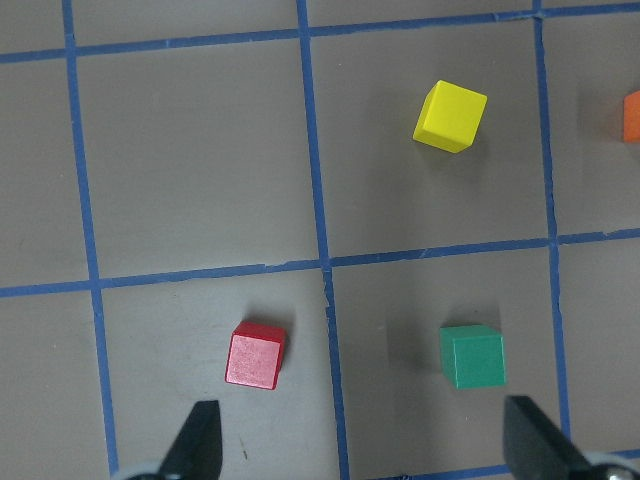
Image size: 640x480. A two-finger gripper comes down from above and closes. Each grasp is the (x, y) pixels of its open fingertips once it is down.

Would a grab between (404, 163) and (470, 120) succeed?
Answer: No

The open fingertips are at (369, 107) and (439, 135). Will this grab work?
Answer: No

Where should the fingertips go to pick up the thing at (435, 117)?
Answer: [[411, 108], [478, 132]]

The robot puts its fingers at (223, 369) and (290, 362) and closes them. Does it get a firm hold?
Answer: Yes

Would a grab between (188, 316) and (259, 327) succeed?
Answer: No

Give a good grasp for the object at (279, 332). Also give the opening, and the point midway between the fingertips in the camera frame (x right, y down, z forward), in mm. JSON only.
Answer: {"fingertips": [[221, 347], [292, 358]], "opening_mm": 71, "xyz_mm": [-65, 111, 463]}

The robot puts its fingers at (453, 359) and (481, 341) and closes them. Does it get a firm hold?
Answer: No

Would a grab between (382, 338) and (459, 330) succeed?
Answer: No

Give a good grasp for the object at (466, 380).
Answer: [[456, 393], [480, 312]]

